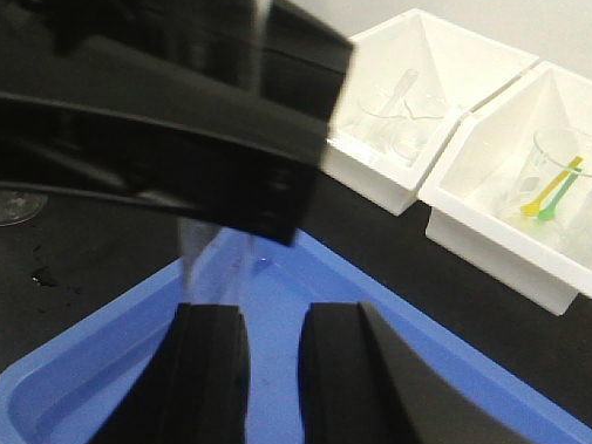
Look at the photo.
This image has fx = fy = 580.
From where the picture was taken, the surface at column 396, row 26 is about 0.645 meters away.
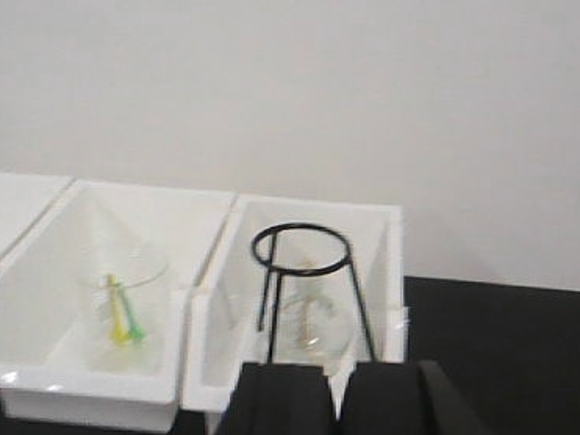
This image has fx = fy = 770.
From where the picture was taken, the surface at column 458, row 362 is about 0.691 meters away.
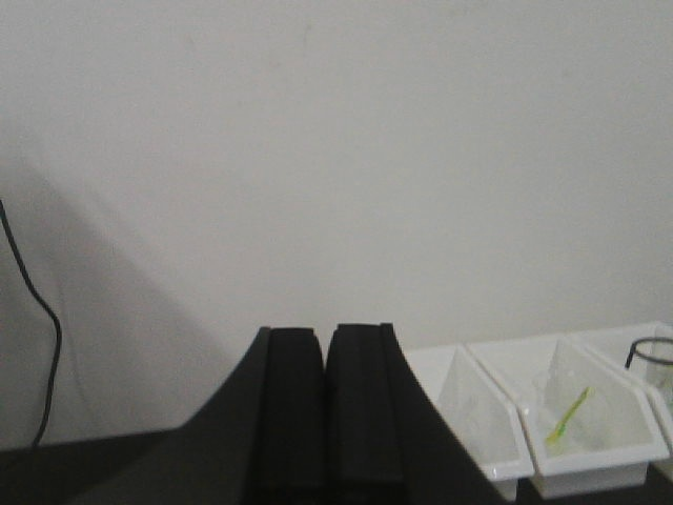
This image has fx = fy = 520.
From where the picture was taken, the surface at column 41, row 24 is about 0.731 meters away.
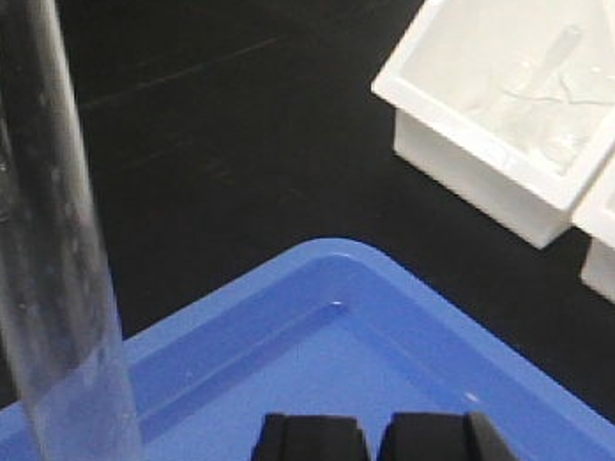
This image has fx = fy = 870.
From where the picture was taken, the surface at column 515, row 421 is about 0.430 meters away.
